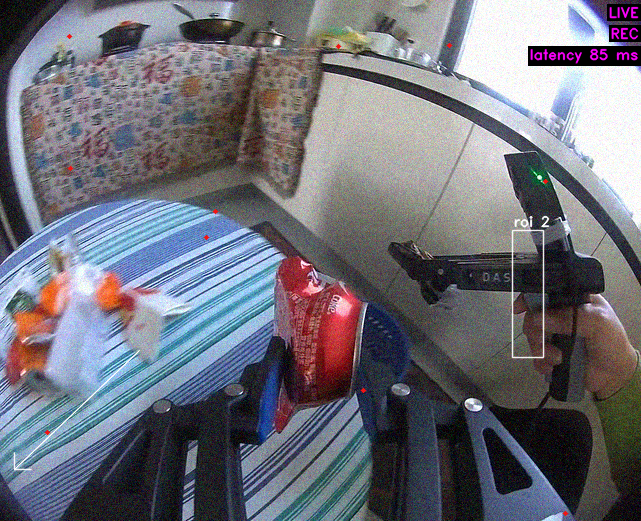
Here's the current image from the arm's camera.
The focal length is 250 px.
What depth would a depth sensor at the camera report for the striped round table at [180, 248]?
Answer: about 28.9 centimeters
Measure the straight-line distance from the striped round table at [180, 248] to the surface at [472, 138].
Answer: about 60.3 centimeters
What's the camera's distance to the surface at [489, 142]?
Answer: about 38.3 centimeters
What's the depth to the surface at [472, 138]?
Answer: about 41.0 centimeters
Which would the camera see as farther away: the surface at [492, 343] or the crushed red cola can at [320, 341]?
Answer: the surface at [492, 343]
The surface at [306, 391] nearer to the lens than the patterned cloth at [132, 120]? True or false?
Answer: true
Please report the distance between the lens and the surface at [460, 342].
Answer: about 63.8 centimeters
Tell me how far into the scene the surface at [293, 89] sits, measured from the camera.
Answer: about 67.2 centimeters
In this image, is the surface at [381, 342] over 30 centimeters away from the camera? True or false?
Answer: true
